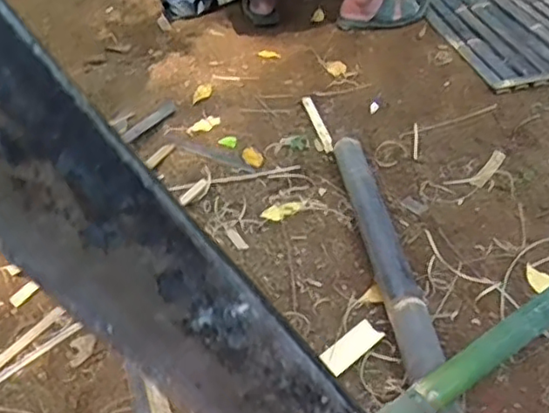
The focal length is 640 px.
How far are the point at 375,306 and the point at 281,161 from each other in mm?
482

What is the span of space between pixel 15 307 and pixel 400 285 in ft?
2.18

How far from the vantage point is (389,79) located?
5.595 feet

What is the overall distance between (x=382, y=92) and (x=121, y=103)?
0.67 m

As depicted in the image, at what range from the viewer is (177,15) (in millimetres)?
2236

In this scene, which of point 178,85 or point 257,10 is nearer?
point 178,85

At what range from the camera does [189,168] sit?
4.552 ft

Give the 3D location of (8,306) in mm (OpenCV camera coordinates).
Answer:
(-463, 173, 1131)

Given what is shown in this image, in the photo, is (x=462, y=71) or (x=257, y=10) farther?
(x=257, y=10)

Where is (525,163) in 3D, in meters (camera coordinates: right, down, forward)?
(0.534, -0.091, 1.348)

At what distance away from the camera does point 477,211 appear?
1251 mm

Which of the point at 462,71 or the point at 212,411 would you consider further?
the point at 462,71

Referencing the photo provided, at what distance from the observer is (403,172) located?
1379mm

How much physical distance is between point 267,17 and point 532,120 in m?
0.99

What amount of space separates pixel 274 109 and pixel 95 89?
52.3 centimetres

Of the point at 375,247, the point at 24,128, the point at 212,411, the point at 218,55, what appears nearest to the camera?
the point at 24,128

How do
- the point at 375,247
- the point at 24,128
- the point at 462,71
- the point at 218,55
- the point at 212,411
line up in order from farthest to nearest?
the point at 218,55 > the point at 462,71 > the point at 375,247 > the point at 212,411 > the point at 24,128

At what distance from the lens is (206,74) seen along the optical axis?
186.0 cm

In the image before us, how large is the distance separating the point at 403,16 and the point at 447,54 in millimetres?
264

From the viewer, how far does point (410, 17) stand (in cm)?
197.0

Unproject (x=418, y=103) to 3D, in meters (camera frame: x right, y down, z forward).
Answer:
(0.364, -0.259, 1.606)

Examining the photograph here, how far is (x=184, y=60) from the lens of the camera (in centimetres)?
195.9

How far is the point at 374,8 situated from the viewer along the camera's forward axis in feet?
6.41
